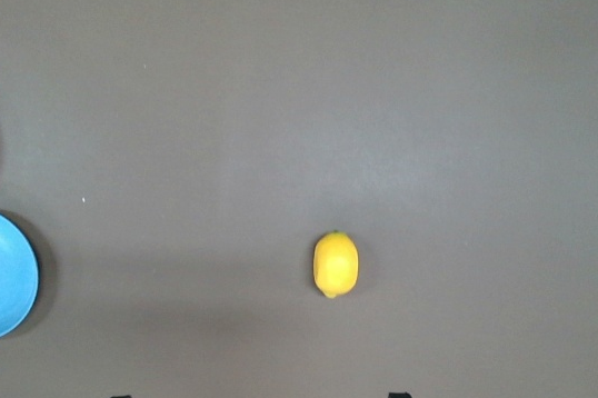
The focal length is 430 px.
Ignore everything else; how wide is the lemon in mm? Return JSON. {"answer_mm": 58}
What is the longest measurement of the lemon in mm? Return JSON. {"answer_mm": 88}
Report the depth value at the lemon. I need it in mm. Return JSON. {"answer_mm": 573}
